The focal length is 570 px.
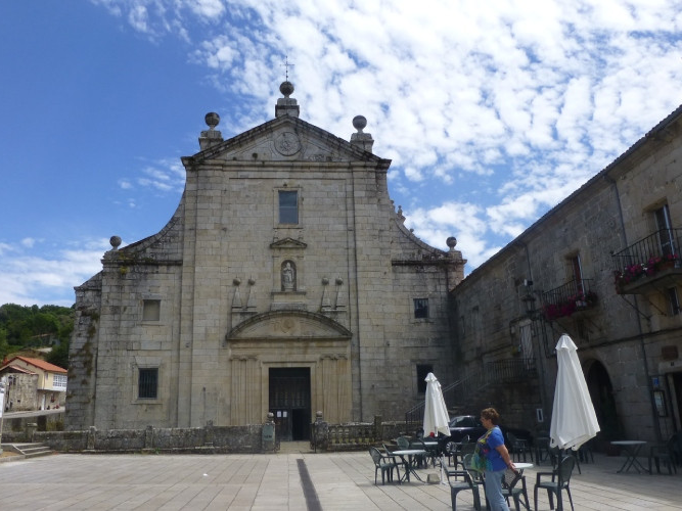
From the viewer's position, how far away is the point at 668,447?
13049 mm

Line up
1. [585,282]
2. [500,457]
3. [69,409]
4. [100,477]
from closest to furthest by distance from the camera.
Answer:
[500,457] < [100,477] < [585,282] < [69,409]

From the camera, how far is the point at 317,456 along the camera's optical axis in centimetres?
1977

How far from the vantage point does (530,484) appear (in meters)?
11.7

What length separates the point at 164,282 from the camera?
2631 centimetres

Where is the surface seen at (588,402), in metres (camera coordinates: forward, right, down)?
(8.73, 3.68, 2.19)

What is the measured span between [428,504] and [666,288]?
8830 millimetres

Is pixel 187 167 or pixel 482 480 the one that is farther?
pixel 187 167

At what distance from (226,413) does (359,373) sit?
6.18 m

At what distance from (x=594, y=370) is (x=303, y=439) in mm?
12642

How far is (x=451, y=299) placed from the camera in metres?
27.8

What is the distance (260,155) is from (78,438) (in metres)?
15.1

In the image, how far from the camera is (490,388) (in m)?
21.4

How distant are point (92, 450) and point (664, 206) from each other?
67.7ft

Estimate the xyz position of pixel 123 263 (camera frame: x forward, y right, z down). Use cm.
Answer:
(2609, -1009, 35)

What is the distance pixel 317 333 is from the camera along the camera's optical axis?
2620cm

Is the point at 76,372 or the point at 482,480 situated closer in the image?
the point at 482,480

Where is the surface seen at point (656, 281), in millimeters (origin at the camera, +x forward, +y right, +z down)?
(13968, 7477, 617)

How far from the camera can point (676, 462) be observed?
13.7 metres

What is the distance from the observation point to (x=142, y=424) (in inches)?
968

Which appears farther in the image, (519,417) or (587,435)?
(519,417)

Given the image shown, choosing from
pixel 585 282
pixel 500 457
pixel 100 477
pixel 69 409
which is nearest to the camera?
pixel 500 457

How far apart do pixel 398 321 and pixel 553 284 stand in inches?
351
